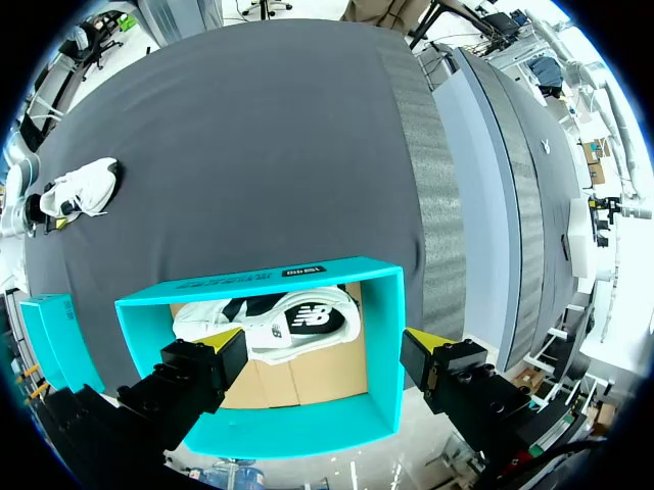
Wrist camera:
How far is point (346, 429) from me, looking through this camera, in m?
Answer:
0.283 metres
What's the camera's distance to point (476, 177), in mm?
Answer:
615 millimetres
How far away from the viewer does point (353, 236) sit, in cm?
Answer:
36.4 centimetres
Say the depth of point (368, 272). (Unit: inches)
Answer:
8.9 inches
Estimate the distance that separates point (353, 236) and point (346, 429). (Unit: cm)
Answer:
35.0 centimetres
